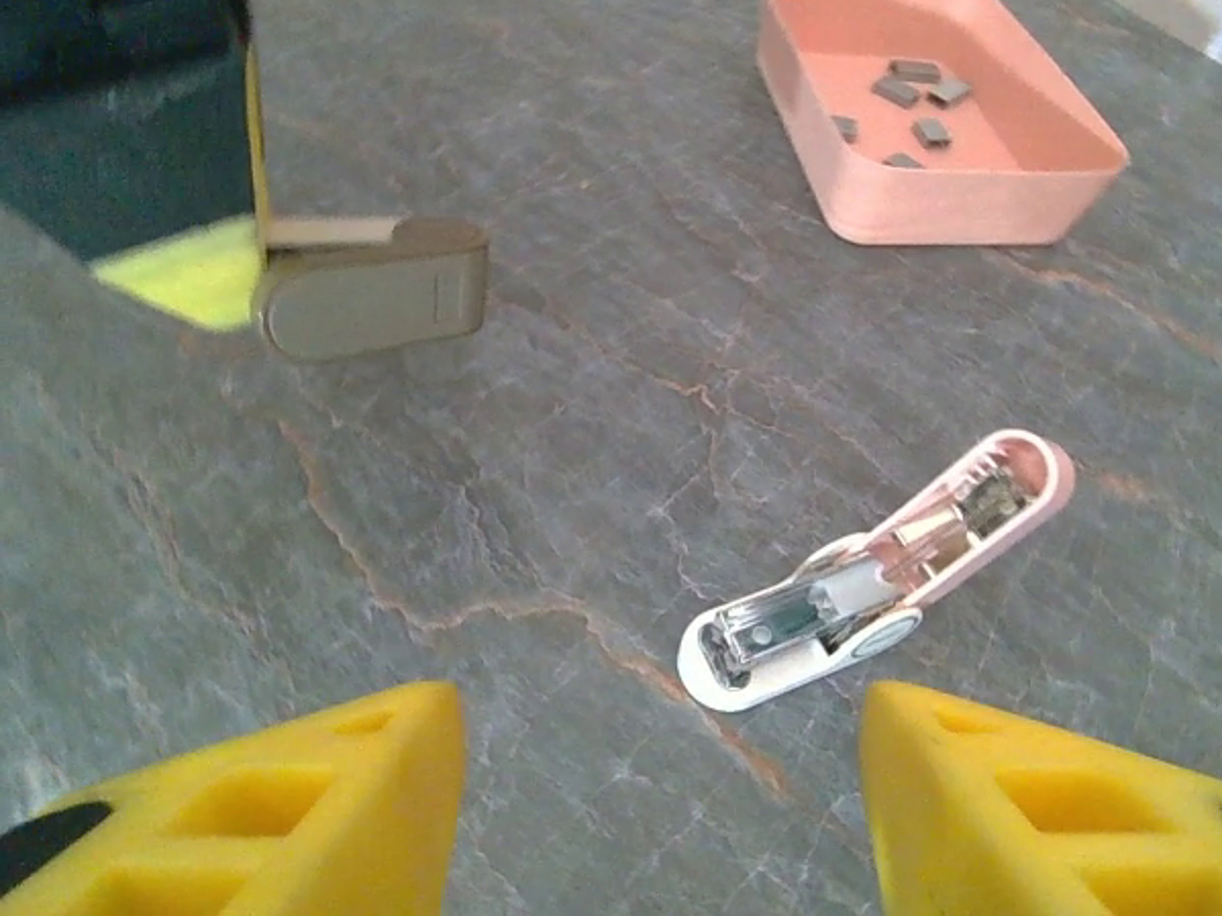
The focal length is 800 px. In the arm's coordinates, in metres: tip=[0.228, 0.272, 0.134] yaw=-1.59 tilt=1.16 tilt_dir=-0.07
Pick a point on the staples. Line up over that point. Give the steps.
Staples: at (935, 135)
Where the gripper would land: (608, 901)
Offset right in the image ~ 0.150 m
Offset up in the image ~ 0.334 m
Image right, in the arm's axes = (cos(yaw), sin(yaw)) = (cos(-1.59), sin(-1.59)) = (-0.019, -1.000)
Image up, in the arm's axes = (-sin(yaw), cos(yaw)) = (1.000, -0.019)
Move = offset right * image right + offset up * image up = 0.150 * (-0.019, -1.000) + 0.334 * (1.000, -0.019) = (0.331, -0.156) m
Target = tip + move = (0.228, 0.272) + (0.331, -0.156) = (0.559, 0.116) m
Length of the move = sqrt(0.331**2 + (-0.156)**2) = 0.366 m
Lined up before the move (within 0.02 m)? 0.366 >= 0.02, so no
